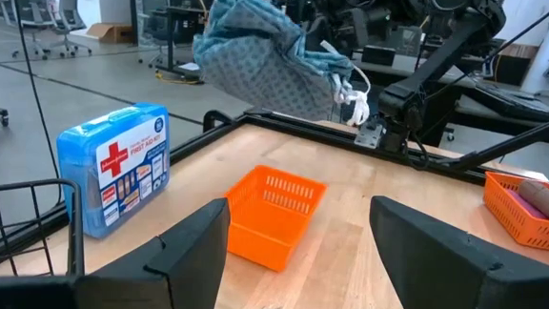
| distance from camera to the pink roll seen at (527, 204) | 50.3 cm |
| the spot at pixel (248, 30) observed depth | 46.3 cm |
| camera depth of the spot at pixel (124, 1) | 534.2 cm |
| distance from camera to the spot at pixel (479, 255) | 6.4 cm |
